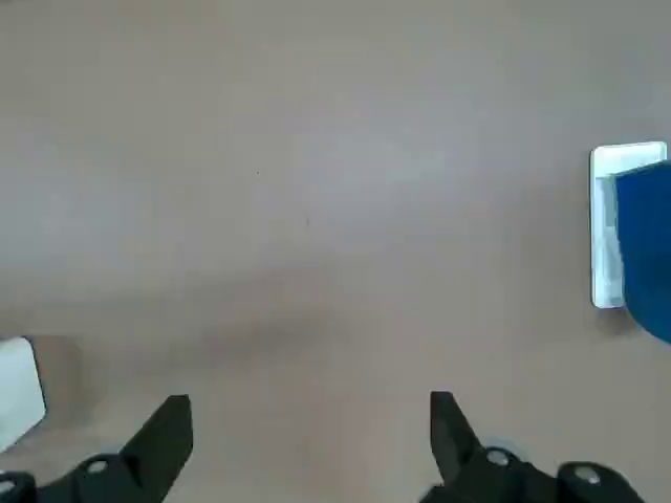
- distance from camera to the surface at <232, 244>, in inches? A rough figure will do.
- 23 in
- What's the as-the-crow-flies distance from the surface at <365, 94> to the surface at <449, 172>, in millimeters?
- 163 mm
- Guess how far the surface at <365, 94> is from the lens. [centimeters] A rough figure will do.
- 57 cm
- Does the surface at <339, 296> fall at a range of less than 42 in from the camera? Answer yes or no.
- yes
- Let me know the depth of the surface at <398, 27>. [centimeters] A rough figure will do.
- 56 cm
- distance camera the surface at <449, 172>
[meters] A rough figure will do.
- 0.58 m
